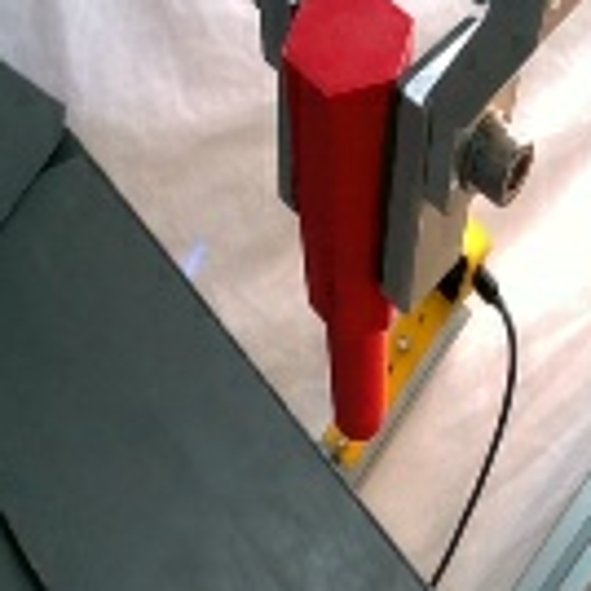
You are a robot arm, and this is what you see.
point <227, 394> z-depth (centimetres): 53.8
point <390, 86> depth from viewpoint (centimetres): 11.0
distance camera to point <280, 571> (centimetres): 46.7
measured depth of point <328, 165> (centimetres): 11.6
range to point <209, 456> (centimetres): 50.8
